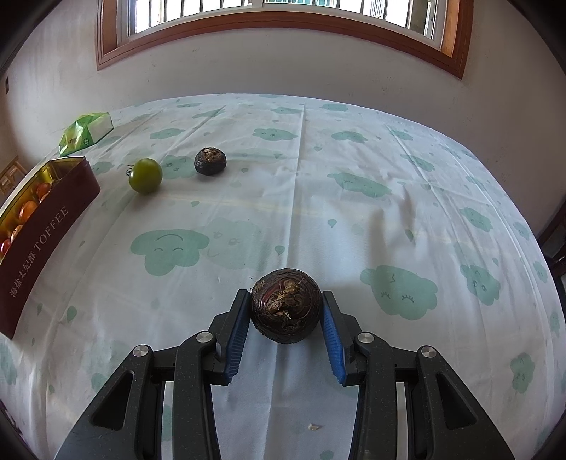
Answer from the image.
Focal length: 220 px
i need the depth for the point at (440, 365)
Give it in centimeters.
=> roughly 5.5 cm
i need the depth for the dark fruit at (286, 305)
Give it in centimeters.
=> roughly 10.2 cm
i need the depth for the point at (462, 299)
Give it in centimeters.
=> roughly 13.4 cm
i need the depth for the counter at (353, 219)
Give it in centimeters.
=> roughly 18.3 cm
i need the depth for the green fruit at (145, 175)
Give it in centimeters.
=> roughly 17.9 cm
